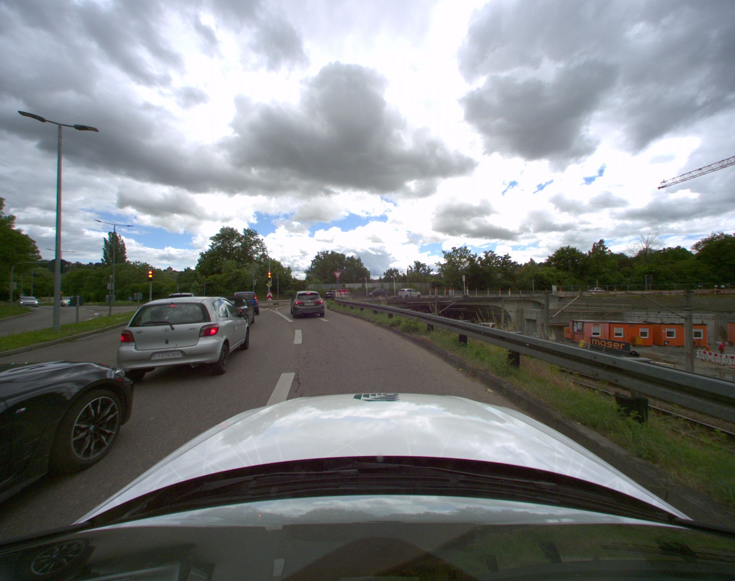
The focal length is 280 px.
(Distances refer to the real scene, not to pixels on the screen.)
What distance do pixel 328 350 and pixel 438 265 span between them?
189ft

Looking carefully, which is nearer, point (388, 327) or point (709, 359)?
point (388, 327)

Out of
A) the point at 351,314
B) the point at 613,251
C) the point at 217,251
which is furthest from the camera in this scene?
the point at 613,251

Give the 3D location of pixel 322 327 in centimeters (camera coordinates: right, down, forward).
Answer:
(-206, 159, 1139)

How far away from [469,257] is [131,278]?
75.9 meters

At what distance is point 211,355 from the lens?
4.98 metres

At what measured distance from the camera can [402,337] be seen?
8772mm

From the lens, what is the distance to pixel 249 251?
58.0 metres

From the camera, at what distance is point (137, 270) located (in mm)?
62231

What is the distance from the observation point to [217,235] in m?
51.2

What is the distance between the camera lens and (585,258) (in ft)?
196

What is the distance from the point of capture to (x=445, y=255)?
197ft

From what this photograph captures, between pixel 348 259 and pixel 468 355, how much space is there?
7391 centimetres

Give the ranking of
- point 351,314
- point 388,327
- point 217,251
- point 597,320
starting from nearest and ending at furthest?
point 388,327 → point 351,314 → point 597,320 → point 217,251

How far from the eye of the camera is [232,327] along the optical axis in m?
6.07

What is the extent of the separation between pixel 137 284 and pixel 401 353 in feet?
244

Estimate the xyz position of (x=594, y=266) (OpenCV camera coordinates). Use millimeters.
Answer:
(47093, -4746, 58401)

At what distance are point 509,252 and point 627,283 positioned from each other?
76.8ft

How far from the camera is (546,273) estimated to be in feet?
194

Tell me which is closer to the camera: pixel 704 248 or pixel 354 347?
pixel 354 347

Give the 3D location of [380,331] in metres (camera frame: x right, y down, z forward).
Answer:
(0.31, 1.54, 10.08)

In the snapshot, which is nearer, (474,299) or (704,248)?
(474,299)

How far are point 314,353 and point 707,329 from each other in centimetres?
5636
